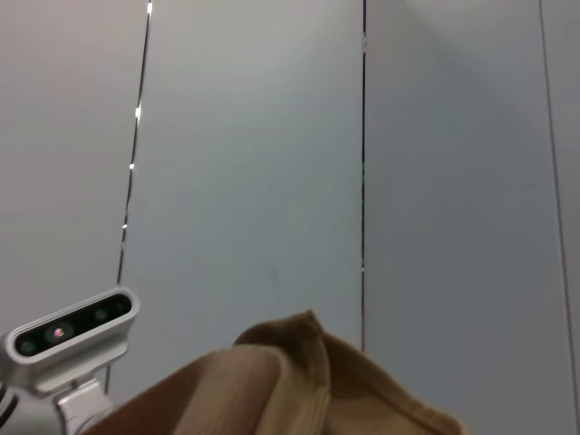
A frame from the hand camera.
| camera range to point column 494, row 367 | 0.69 meters |
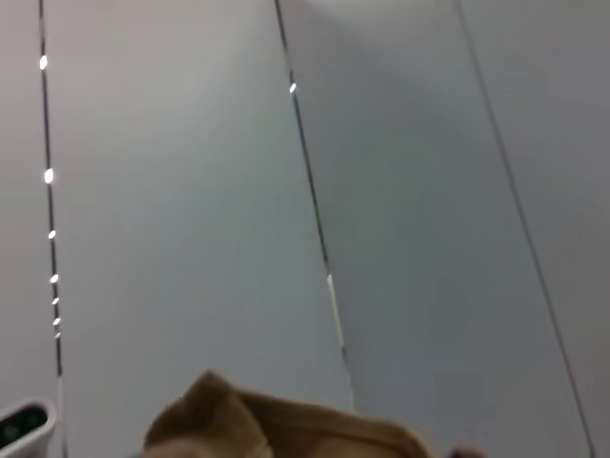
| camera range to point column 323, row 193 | 0.95 meters |
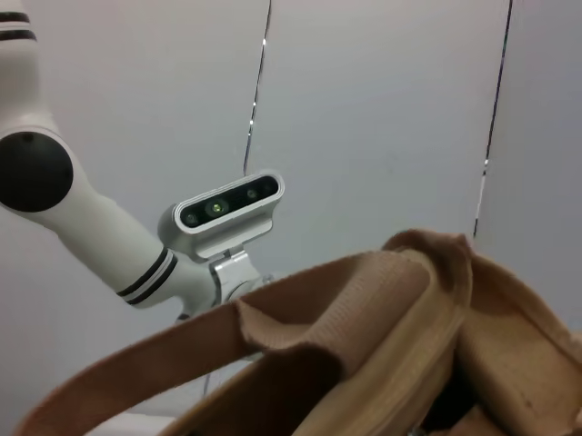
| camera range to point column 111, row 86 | 0.79 meters |
